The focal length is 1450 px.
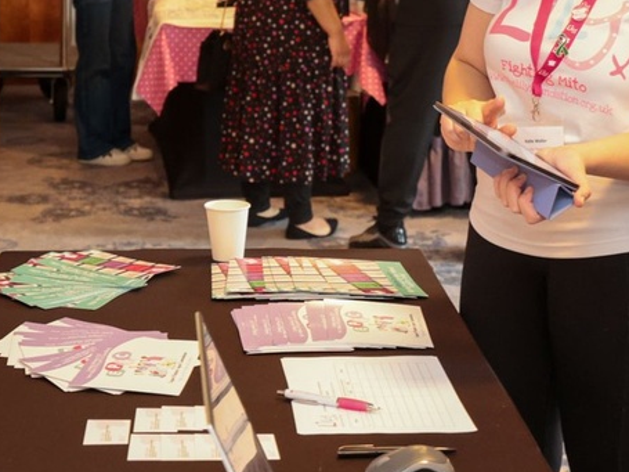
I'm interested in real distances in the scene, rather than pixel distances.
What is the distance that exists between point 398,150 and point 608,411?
308 cm

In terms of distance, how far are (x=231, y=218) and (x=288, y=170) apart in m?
2.71

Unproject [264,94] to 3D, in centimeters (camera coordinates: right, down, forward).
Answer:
(-17, -48, 490)

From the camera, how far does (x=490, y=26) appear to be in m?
2.03

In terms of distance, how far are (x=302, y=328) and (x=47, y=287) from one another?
410 millimetres

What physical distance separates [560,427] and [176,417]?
65 centimetres

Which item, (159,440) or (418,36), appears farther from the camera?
(418,36)

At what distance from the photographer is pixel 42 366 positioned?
1.81 metres

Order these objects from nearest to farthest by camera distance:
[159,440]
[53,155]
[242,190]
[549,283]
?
[159,440], [549,283], [242,190], [53,155]

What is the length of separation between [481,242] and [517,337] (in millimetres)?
143

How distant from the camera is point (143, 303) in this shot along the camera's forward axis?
2.09 meters

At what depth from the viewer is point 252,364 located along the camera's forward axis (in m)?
1.85

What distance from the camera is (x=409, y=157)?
4925 millimetres

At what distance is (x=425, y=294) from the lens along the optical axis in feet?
7.06

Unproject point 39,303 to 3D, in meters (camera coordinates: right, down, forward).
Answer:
(-0.38, 0.09, 2.05)

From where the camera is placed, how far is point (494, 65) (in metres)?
1.99

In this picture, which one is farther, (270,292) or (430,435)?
(270,292)

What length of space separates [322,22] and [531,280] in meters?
2.88

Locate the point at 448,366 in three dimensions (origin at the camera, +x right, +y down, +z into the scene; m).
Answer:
(0.17, 0.17, 1.85)

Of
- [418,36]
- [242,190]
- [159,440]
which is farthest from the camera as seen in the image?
[242,190]

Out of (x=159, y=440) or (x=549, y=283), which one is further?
(x=549, y=283)

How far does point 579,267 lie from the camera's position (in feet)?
6.20

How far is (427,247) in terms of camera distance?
514 cm
